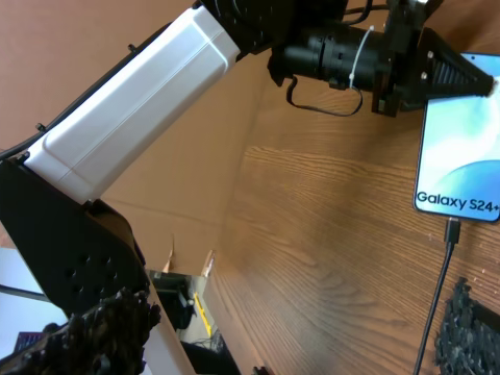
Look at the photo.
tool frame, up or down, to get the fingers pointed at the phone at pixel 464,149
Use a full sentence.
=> To aim directly at the phone at pixel 464,149, the end effector must shift, in its own frame, down.
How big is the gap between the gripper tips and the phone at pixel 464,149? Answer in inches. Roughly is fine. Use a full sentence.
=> The gap from the gripper tips to the phone at pixel 464,149 is around 11 in.
